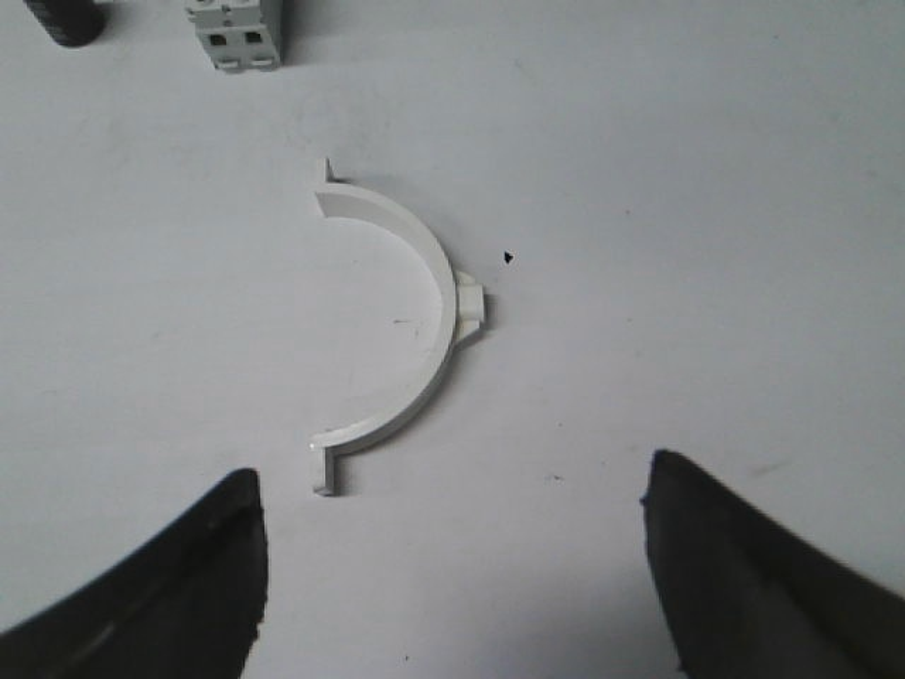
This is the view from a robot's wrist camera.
1. Tearing strips off a print of this image starting at its bottom, which of the black cylinder located at (74, 21) or the white clamp located at (347, 201) is torn away first?
The white clamp
2. Suppose the black cylinder located at (74, 21) stays put and the white clamp located at (347, 201) gets nudged toward it. Seen from the camera, does the white clamp located at (347, 201) slide right or left?
Left
3. Should the camera swing right or left to bring the black cylinder located at (74, 21) toward the centre of the view?
Left
